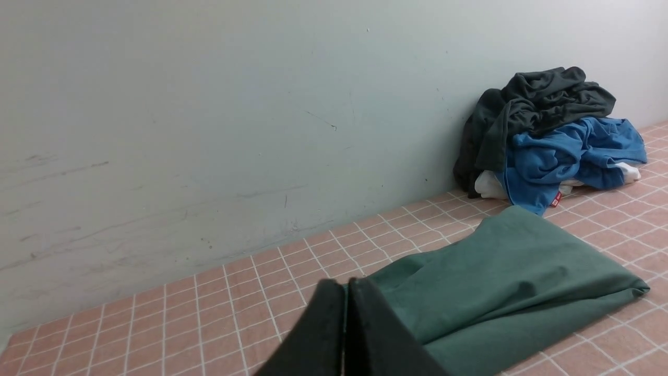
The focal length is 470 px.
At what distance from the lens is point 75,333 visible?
0.705 metres

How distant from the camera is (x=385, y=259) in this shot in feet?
2.358

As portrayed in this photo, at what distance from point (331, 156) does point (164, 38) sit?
315 millimetres

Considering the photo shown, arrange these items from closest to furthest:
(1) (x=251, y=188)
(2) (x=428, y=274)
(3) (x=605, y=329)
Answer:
(3) (x=605, y=329) → (2) (x=428, y=274) → (1) (x=251, y=188)

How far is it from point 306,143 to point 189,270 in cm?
29.2

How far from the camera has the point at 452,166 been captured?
894 millimetres

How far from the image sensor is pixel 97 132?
0.685 metres

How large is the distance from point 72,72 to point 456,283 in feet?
1.895

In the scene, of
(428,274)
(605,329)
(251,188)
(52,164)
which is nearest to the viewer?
(605,329)

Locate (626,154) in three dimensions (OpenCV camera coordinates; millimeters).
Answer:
(475, -65, 776)

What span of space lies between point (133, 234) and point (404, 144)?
480 mm

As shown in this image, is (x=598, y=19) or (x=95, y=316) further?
(x=598, y=19)

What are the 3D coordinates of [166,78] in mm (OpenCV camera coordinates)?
(-246, -168, 686)

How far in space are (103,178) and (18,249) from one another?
16.5cm

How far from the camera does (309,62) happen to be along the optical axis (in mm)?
743

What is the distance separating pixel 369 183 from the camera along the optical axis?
852 mm

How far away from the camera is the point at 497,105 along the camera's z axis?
2.666 ft

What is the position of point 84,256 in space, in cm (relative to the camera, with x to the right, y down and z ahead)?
(-39.5, 9.7, 74.2)

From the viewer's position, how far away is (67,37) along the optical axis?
629 mm

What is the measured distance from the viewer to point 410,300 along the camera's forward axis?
55.7cm

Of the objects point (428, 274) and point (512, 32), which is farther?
point (512, 32)

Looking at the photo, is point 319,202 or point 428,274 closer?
point 428,274

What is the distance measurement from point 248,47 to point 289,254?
1.109 feet
